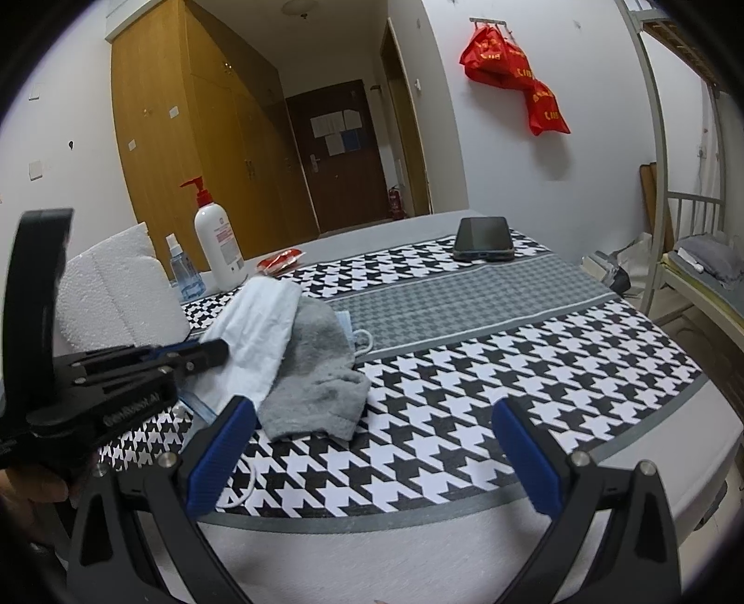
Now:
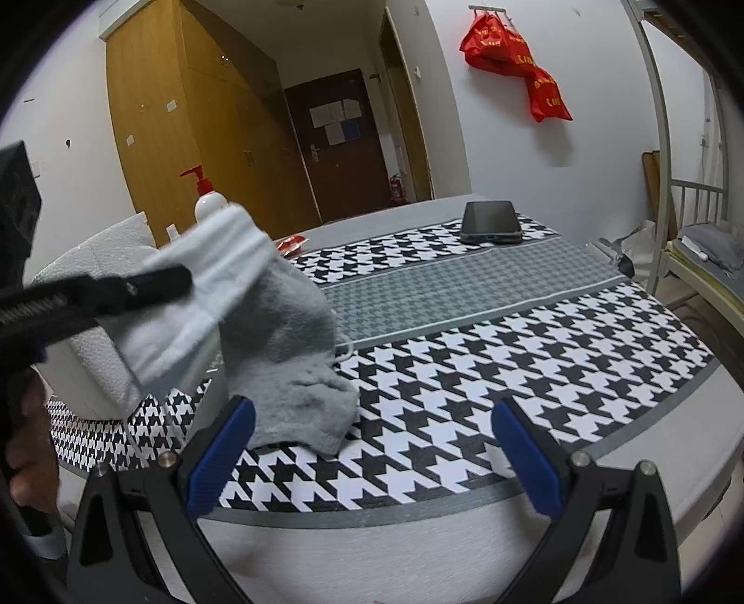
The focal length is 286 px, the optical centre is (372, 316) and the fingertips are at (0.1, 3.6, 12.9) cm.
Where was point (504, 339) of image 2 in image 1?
[490, 357]
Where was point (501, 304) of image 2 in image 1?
[490, 322]
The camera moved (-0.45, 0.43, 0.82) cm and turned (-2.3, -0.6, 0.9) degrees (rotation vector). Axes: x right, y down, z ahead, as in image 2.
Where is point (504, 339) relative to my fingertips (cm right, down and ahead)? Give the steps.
Same point in image 1: (490, 357)
Lens distortion: too large to triangulate
Depth ≈ 17.8 cm
Right of the camera ≈ 8.9 cm
Down from the camera ≈ 1.6 cm
From the fingertips = (right, down, depth) − fingertips = (8.9, 1.6, 17.8) − (0.1, 3.6, 12.9) = (8.8, -2.0, 4.9) cm
Is that point where the fingertips would close? no
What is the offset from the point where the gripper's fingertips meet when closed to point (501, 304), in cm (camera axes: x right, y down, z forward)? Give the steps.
Same point in image 1: (490, 322)
Lens distortion: small
With the camera's turn undone = (490, 322) rotated by (2.3, 0.6, -0.9) degrees = (494, 309)
Shift in x = 494 − 501 = -7 px, too small to triangulate
Depth ≈ 21.0 cm
Right of the camera ≈ 10.3 cm
Down from the camera ≈ -1.0 cm
From the fingertips = (right, down, depth) − fingertips = (10.3, -1.0, 21.0) − (0.1, 3.6, 12.9) = (10.2, -4.6, 8.1) cm
Is that point where the fingertips would close? no
